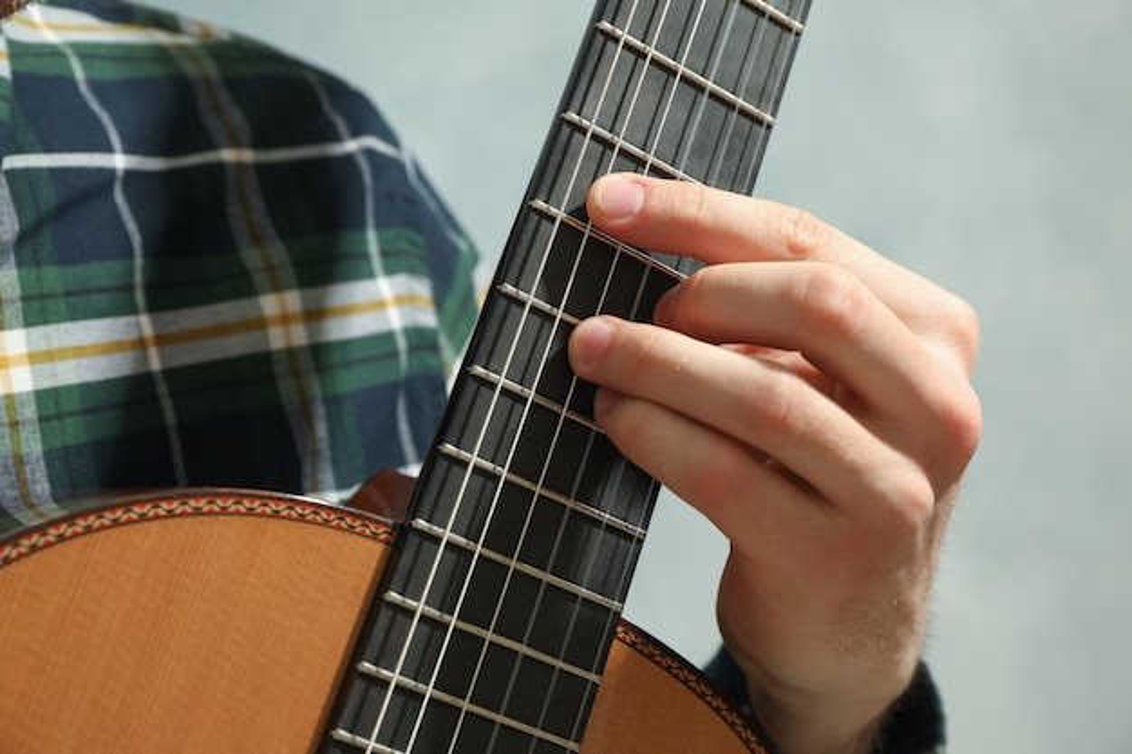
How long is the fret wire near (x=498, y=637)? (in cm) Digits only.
5.8
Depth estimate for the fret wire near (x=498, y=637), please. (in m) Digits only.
0.489
